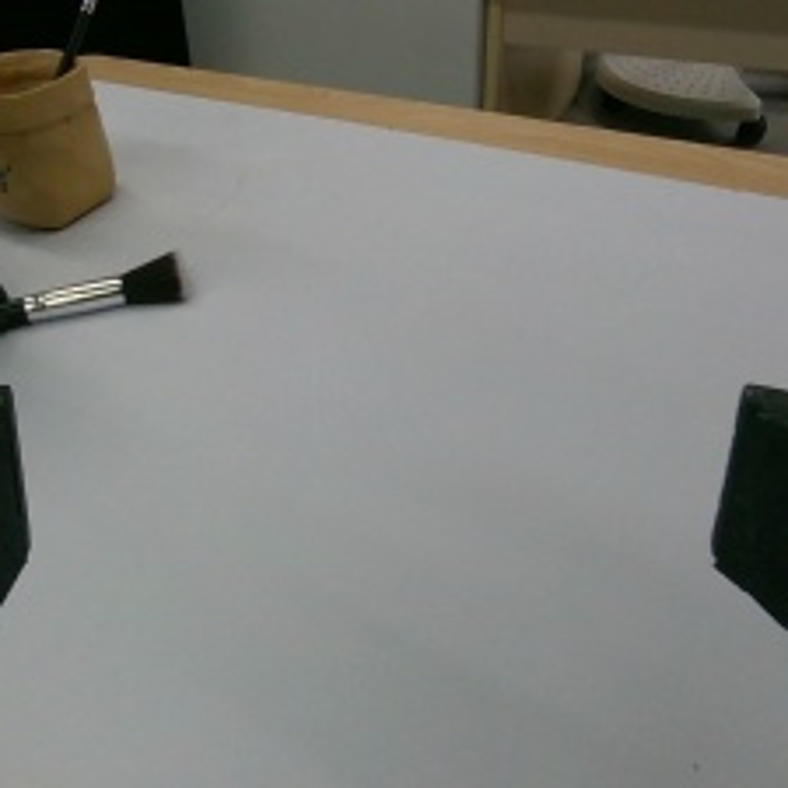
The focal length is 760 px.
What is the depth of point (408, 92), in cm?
159.3
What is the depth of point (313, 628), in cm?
22.1
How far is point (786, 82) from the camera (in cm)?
192.6
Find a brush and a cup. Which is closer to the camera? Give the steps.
Brush: at (85, 295), depth ≈ 35.5 cm
Cup: at (33, 138), depth ≈ 39.1 cm
Compare the depths: 35.5 < 39.1
Answer: brush
